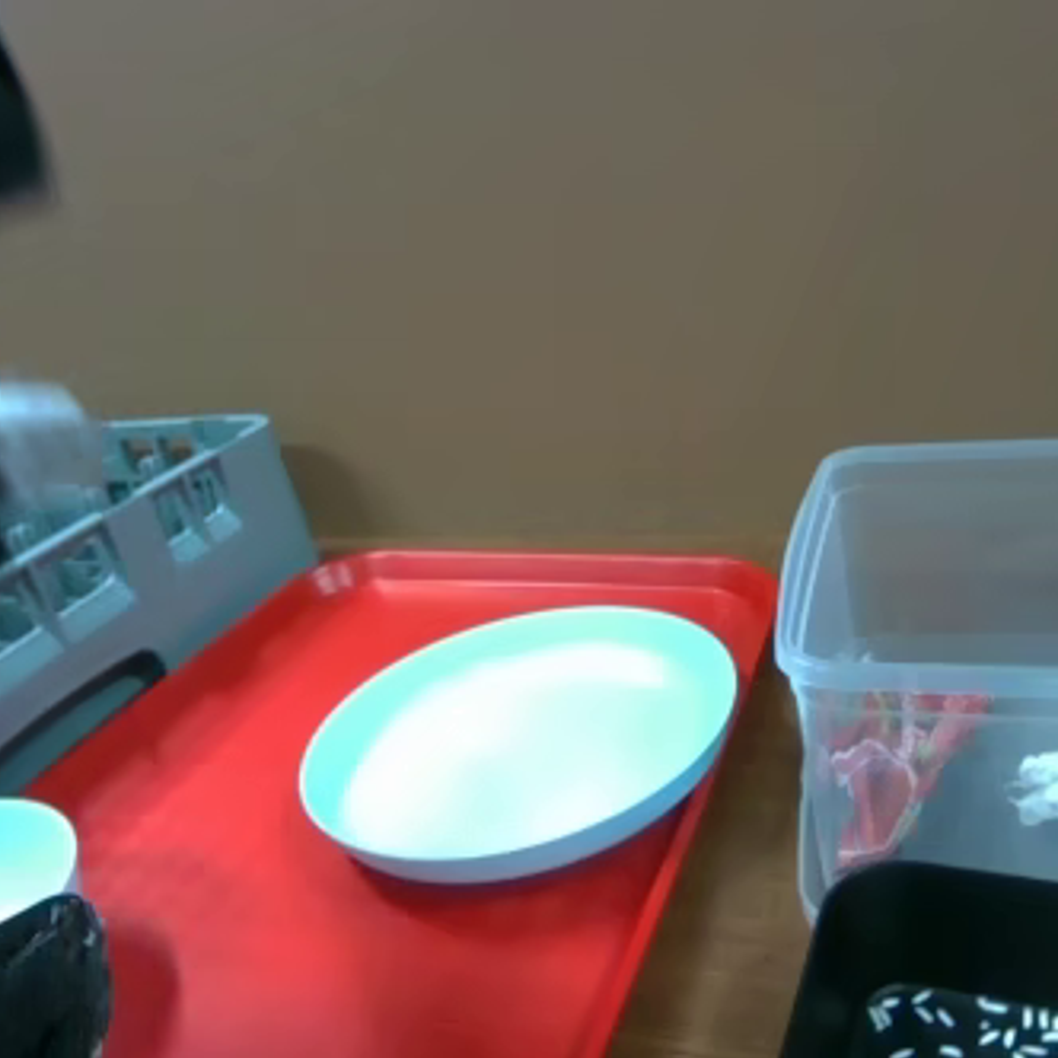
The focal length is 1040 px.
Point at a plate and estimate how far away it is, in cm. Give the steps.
Position in the image: (530, 734)
Edge pixels: (310, 816), (733, 675)
Apparent size = sqrt((733 - 310)**2 + (816 - 675)**2) = 446 px
Real size ~ 18.6 cm
Distance = focal length * real size / apparent size = 1040 * 18.6 / 446 = 43.4 cm
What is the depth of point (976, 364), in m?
0.540
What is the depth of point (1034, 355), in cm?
52.9
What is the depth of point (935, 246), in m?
0.520
